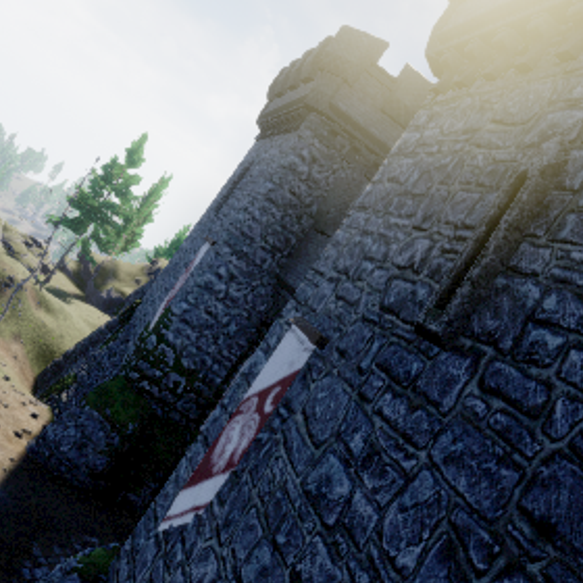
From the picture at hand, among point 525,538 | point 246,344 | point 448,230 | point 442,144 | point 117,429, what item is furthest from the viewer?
point 246,344

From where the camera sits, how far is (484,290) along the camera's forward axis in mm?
7287

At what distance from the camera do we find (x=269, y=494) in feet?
29.9

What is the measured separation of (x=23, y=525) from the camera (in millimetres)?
18229

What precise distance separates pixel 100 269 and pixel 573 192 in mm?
52178

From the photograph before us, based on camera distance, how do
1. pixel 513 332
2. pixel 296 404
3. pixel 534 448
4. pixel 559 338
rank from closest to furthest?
pixel 534 448 → pixel 559 338 → pixel 513 332 → pixel 296 404

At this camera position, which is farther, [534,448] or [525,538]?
[534,448]

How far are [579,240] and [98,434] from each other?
60.5 ft

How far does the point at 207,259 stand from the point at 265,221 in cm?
243

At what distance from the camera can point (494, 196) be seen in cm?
826

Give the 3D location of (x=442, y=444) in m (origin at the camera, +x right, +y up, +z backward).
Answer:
(1.41, -1.35, -6.58)

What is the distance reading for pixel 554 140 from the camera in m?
7.60

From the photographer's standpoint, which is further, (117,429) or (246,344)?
(246,344)

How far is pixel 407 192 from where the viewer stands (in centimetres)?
1089

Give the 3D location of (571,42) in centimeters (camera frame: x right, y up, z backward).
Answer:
(378, 335, -840)

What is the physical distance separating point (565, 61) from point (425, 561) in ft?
21.1

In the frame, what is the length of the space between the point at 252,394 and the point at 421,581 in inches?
230

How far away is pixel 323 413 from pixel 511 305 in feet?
10.5

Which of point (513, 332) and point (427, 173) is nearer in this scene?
point (513, 332)

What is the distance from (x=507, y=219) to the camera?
7.41m

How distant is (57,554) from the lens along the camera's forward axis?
1805 cm

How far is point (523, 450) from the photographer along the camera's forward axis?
563cm

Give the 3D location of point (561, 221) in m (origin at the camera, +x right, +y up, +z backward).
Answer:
(2.78, 0.75, -6.78)
